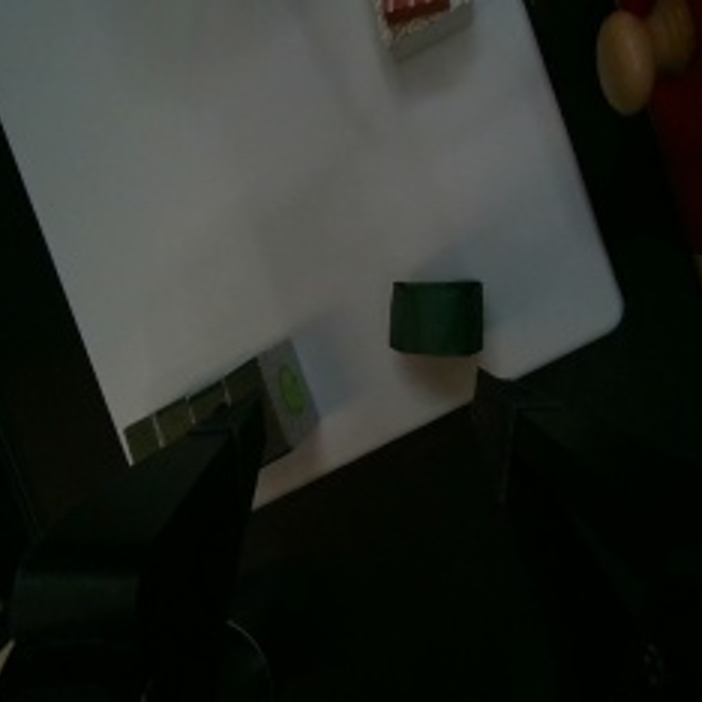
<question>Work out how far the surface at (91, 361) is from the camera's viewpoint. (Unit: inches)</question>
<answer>10.9 in</answer>
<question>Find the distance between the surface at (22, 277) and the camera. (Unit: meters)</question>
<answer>0.286 m</answer>
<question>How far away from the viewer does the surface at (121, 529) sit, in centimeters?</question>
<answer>7.7 cm</answer>
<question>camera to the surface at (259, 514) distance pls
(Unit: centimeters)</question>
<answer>26.0 cm</answer>
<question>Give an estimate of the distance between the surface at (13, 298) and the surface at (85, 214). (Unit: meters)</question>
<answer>0.073 m</answer>
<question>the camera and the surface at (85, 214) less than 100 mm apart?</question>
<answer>no</answer>
